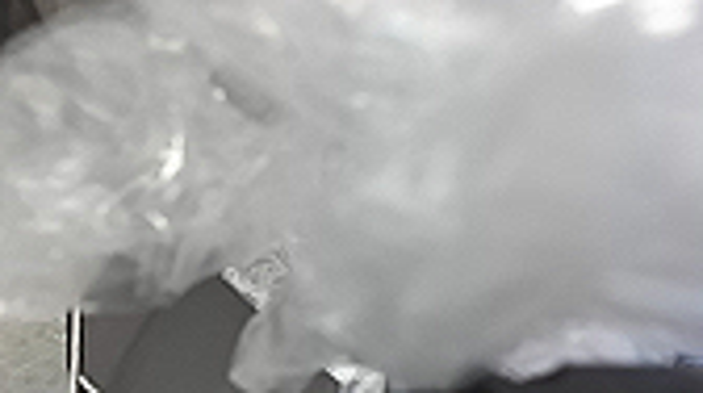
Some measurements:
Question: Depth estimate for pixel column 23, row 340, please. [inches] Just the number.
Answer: 21.4

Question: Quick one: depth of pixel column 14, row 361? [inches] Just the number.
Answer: 21.6

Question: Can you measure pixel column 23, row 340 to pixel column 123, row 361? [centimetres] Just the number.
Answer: 43.0

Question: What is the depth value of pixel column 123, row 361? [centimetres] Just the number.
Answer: 26.5

